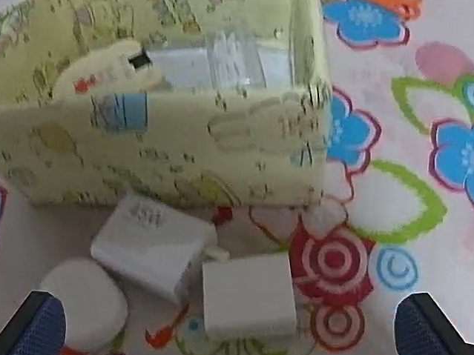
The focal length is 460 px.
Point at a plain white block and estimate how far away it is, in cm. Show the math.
Location: (246, 293)
Edges: (204, 304), (293, 293)
Size in pixels = sqrt((293 - 204)^2 + (304 - 293)^2) = 90 px
True size: about 4.4 cm
Depth = focal length * true size / size in pixels = 460 * 4.4 / 90 = 22.5 cm
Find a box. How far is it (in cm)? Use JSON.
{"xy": [238, 146], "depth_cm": 22.1}
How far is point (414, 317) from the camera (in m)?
0.102
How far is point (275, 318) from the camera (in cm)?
21.2
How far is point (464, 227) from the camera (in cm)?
25.1
